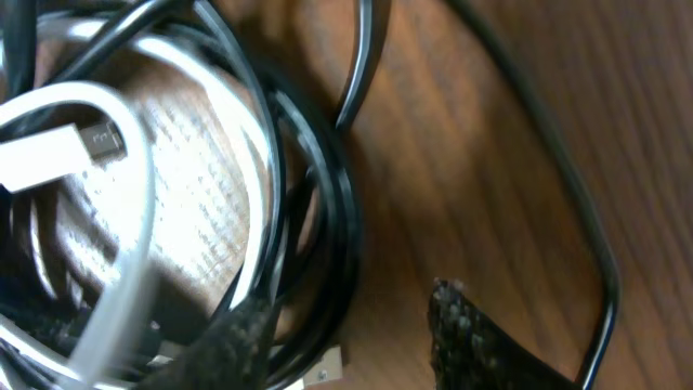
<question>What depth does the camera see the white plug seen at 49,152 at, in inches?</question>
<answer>3.4</answer>
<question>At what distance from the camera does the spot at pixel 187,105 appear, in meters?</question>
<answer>0.093</answer>
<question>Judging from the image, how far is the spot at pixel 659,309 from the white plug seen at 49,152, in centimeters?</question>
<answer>18.8</answer>
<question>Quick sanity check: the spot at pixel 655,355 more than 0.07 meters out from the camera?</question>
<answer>Yep</answer>
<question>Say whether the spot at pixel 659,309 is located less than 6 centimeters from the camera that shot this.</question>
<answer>Nope</answer>
